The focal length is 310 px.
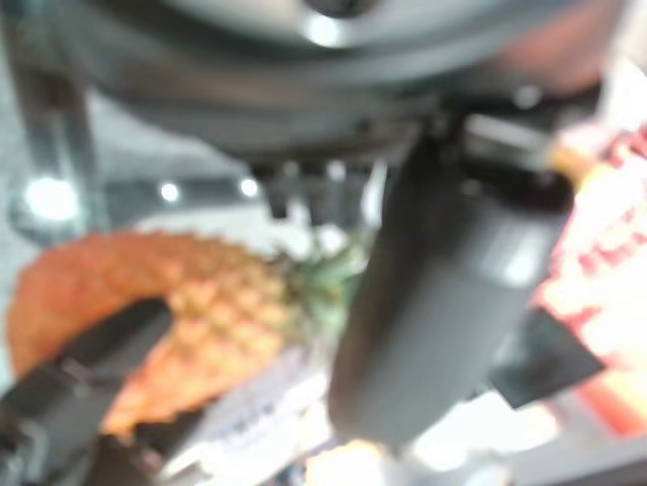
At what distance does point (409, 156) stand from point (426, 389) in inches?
2.15

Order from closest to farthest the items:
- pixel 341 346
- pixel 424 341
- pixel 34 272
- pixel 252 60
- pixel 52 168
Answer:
pixel 252 60, pixel 424 341, pixel 341 346, pixel 34 272, pixel 52 168

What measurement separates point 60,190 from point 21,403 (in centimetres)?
17.3

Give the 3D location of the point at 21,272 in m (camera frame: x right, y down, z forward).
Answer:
(-0.126, 0.007, 0.122)

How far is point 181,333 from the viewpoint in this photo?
13.0cm

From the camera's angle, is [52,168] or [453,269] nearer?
[453,269]

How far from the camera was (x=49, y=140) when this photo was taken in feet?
0.57

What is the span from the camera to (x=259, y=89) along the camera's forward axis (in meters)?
0.05

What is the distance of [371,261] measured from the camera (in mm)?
72

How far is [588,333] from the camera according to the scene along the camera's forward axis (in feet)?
3.41

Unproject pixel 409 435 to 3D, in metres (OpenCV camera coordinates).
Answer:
(0.023, 0.057, 0.097)

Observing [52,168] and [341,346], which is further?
[52,168]

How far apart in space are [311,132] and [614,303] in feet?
4.32

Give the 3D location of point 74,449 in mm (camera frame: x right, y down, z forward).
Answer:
(-89, 66, 102)

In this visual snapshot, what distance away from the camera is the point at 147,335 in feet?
0.37

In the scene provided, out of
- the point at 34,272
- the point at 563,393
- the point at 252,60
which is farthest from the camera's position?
the point at 563,393

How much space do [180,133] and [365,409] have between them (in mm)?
85

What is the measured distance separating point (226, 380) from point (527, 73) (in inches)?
5.97

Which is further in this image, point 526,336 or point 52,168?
point 526,336

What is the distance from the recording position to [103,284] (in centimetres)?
12.3

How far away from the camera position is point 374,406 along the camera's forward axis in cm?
8.5

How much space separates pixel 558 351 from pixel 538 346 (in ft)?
0.19

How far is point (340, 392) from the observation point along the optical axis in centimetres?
9.2
